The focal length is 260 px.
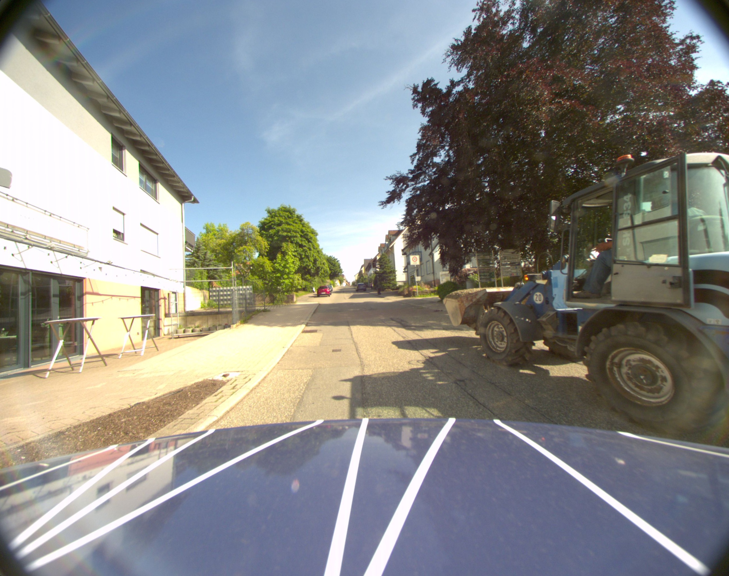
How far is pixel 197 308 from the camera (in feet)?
60.8

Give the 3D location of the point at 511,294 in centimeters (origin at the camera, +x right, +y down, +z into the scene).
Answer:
(316, 8, 557)

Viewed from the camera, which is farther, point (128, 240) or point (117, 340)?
point (128, 240)

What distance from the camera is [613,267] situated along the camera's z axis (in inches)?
129

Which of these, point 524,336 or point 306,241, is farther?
point 306,241

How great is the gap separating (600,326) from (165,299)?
17.1 m

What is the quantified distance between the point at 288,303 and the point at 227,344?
48.6 feet

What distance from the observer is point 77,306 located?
26.3 ft

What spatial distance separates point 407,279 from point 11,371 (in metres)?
41.0

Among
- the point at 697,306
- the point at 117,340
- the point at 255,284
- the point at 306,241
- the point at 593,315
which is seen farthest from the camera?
the point at 306,241

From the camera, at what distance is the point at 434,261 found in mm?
26709

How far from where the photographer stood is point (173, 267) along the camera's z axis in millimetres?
14765

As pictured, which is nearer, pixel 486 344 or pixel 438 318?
pixel 486 344

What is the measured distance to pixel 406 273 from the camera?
144ft

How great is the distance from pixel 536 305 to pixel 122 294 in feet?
44.9

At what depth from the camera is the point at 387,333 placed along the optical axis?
8.32 m

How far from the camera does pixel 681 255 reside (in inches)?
89.9

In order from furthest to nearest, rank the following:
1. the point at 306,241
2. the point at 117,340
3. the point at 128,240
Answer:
1. the point at 306,241
2. the point at 128,240
3. the point at 117,340

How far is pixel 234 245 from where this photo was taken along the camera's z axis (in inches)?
991

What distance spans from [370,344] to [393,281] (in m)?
35.1

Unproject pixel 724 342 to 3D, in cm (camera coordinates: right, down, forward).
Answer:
(274, 40, 196)

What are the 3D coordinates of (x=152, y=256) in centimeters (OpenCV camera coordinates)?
(-1060, -172, 1271)

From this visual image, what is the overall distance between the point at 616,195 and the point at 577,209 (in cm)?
38
